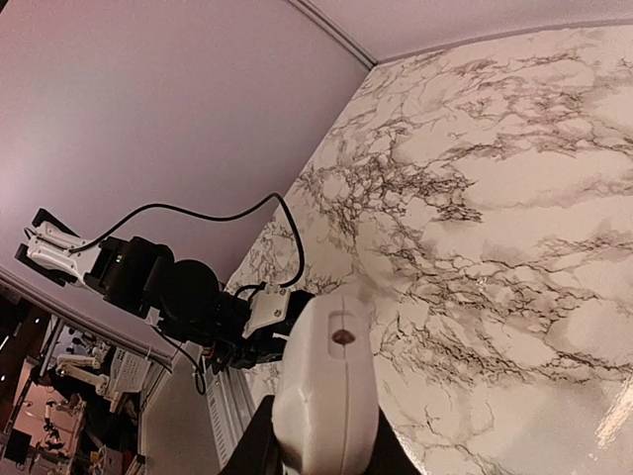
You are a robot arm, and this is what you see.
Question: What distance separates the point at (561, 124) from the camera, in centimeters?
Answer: The depth is 28 centimeters.

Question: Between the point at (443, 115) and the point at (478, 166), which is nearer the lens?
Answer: Going with the point at (478, 166).

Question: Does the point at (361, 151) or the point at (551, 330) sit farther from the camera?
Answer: The farther one is the point at (361, 151).

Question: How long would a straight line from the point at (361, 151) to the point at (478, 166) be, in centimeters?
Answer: Best guess: 28 centimeters.

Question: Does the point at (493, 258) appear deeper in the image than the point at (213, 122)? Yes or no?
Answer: no

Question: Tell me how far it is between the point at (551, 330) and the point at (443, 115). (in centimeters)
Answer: Around 36 centimeters, point to point.

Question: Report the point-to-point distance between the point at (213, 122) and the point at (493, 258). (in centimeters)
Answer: About 70 centimeters, straight-line.

